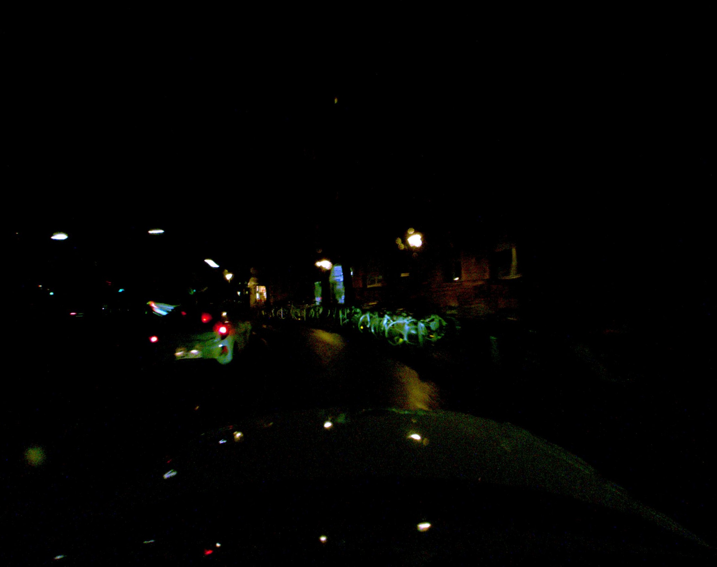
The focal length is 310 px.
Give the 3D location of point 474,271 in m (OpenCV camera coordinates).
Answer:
(4.95, -0.51, 13.10)

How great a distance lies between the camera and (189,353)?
5.78m

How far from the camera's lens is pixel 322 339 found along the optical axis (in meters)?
10.3

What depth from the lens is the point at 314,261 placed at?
25819 millimetres

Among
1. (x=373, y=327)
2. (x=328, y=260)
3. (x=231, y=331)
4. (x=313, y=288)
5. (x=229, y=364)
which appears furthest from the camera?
(x=313, y=288)

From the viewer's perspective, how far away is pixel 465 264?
13.8m

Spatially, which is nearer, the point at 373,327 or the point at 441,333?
the point at 441,333

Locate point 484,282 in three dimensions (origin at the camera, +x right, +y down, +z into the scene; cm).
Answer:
(506, -4, 1237)

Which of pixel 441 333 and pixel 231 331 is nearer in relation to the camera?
pixel 231 331

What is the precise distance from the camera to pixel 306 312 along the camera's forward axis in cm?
1786

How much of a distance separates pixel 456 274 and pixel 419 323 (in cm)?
696

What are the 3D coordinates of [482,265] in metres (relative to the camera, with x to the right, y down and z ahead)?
(5.07, -0.73, 12.59)

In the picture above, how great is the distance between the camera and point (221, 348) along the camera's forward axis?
5889 mm

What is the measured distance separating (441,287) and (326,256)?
10986 millimetres

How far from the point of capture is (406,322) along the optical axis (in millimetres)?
8481

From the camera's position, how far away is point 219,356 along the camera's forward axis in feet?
19.3

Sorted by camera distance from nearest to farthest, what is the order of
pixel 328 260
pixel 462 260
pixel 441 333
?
pixel 441 333, pixel 462 260, pixel 328 260

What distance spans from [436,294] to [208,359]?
11.8 metres

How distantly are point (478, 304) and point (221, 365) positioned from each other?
10.4m

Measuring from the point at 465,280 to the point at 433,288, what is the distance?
2.17 meters

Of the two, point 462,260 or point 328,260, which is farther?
point 328,260

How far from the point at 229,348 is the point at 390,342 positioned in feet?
14.7

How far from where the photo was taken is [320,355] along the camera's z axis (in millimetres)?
7765
